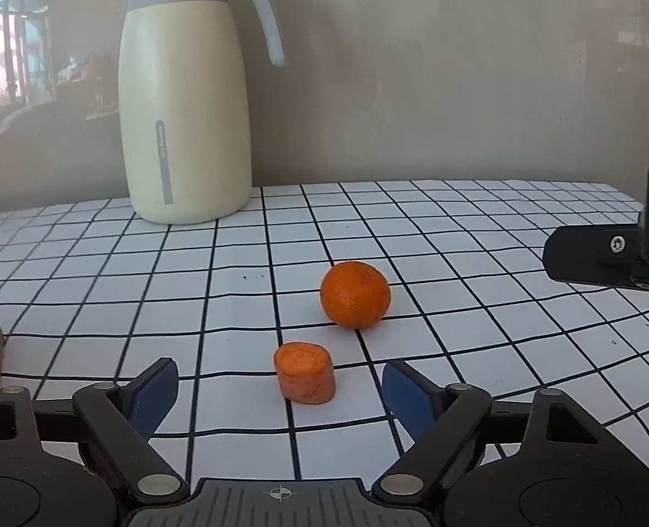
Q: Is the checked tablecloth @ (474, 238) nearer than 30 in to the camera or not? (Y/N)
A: Y.
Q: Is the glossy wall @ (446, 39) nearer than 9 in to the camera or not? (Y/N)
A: N.
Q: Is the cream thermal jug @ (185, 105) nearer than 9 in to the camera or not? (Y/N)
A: N.
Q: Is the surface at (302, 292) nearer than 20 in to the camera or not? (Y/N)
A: Y.
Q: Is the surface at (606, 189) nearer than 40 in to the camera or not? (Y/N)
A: Y.
